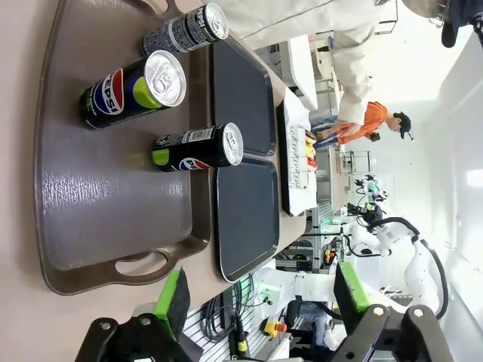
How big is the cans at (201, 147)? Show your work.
True size ≈ 12.3 cm
Opposite edges: (152, 153), (243, 142)
Apparent size = √((243 - 152)² + (153 - 142)²) = 92 px
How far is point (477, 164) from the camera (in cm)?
240.7
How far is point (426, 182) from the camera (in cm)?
346.5
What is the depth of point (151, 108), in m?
0.224
